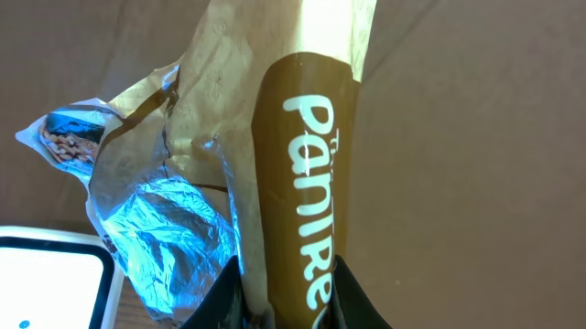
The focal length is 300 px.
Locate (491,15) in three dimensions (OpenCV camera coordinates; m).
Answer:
(0.121, -0.089, 0.177)

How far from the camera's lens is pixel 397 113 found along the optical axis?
0.213m

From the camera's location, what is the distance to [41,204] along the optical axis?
24.9 cm

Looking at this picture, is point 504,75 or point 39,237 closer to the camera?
point 39,237

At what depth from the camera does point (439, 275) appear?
0.327 meters

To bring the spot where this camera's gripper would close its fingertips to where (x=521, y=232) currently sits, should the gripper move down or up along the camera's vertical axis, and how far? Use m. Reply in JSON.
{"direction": "down", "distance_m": 0.034}

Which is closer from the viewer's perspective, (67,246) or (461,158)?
(67,246)

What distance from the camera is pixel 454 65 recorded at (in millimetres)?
194

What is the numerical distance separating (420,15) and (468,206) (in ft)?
0.582

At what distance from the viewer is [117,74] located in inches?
7.51

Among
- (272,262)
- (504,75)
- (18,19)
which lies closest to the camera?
(272,262)

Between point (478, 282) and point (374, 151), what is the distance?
0.777 ft

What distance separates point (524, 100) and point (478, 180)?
0.072 metres

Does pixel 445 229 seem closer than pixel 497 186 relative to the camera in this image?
No

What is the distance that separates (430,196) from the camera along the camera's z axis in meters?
0.259

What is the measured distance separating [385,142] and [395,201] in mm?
65

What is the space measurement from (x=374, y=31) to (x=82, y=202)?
0.264m

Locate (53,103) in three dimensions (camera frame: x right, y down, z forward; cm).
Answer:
(-16.2, -4.1, 20.1)

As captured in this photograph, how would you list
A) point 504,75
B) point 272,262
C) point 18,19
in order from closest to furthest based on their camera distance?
point 272,262
point 18,19
point 504,75

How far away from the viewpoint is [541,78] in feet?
0.657

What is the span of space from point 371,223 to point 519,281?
215mm

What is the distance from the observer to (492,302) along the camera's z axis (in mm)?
365

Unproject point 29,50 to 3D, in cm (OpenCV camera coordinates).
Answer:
(-16.0, -7.0, 18.1)

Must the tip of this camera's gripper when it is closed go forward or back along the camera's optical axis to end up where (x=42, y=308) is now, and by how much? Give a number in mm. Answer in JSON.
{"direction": "forward", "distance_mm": 71}

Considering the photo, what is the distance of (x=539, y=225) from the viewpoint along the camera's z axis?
0.937ft

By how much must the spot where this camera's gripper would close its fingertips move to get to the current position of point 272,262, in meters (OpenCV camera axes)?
(-0.003, -0.015, -0.034)

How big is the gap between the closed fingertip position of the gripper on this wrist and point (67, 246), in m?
0.166
